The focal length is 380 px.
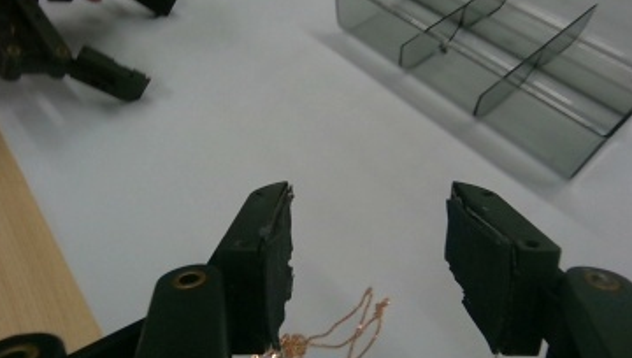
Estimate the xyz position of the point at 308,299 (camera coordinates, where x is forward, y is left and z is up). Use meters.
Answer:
(0.180, 0.004, -0.057)

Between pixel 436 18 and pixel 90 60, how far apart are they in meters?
0.231

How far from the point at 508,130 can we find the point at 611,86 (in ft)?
0.257

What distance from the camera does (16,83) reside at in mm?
284

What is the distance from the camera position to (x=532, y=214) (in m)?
0.190

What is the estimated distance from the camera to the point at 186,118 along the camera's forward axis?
25.3 cm

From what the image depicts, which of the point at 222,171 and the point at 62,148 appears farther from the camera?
the point at 62,148

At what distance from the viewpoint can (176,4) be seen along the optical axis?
32.5 centimetres

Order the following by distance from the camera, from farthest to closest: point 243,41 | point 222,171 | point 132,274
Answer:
point 243,41 → point 222,171 → point 132,274

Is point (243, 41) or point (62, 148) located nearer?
point (62, 148)

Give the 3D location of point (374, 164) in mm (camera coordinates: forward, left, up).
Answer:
(218, -34, 8)

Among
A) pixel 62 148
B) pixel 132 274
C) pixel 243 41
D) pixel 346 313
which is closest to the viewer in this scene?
pixel 346 313

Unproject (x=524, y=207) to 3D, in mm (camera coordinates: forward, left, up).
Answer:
(193, -109, -15)

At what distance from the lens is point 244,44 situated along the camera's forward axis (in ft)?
0.945

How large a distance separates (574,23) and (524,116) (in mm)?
93

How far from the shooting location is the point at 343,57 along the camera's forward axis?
0.271m

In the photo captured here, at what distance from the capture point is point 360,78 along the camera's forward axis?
257 mm

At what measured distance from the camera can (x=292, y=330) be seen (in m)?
0.173

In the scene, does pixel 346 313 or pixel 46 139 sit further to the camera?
pixel 46 139

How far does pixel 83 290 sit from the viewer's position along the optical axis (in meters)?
0.194

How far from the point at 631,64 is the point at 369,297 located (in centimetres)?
22.9

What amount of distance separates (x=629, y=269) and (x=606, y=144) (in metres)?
0.076

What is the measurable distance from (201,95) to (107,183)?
81 mm
